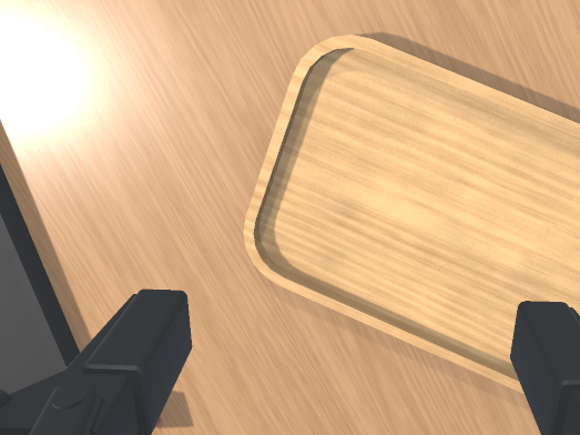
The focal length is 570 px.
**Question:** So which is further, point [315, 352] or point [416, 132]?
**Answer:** Point [315, 352].

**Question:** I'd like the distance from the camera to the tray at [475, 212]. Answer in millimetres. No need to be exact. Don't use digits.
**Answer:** Two hundred ninety-two millimetres.

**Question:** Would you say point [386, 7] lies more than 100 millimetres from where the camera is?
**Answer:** Yep.

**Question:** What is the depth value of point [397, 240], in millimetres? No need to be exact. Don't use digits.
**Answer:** Three hundred nine millimetres.

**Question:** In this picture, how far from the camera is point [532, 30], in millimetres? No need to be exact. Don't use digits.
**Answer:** Two hundred sixty-three millimetres.

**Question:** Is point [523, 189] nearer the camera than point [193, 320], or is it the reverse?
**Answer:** Point [523, 189].

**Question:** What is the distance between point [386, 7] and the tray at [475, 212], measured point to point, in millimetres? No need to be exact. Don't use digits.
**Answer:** One hundred twelve millimetres.

